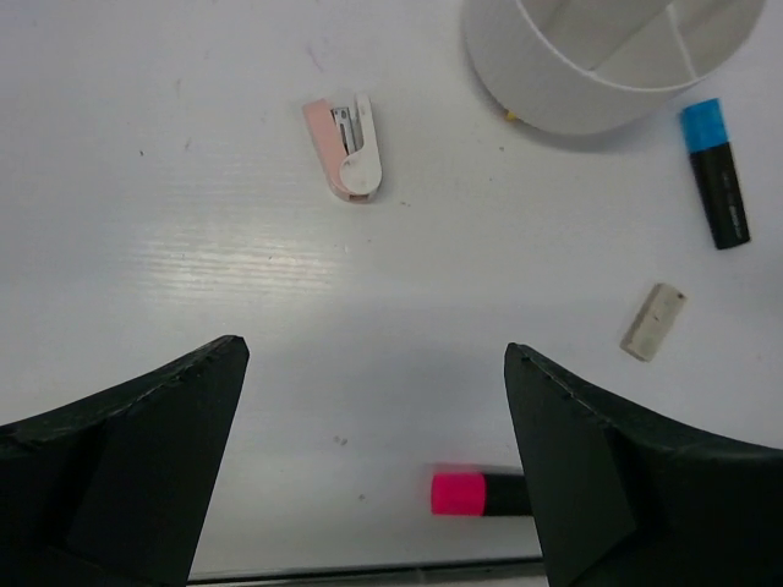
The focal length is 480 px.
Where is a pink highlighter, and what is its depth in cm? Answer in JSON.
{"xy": [471, 494], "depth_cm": 30.6}
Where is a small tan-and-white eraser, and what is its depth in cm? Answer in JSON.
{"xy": [651, 327], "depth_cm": 33.3}
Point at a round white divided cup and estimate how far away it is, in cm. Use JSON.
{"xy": [624, 66], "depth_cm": 27.7}
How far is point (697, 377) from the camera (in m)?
0.34
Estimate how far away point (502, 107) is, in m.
0.33
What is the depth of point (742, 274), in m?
0.35
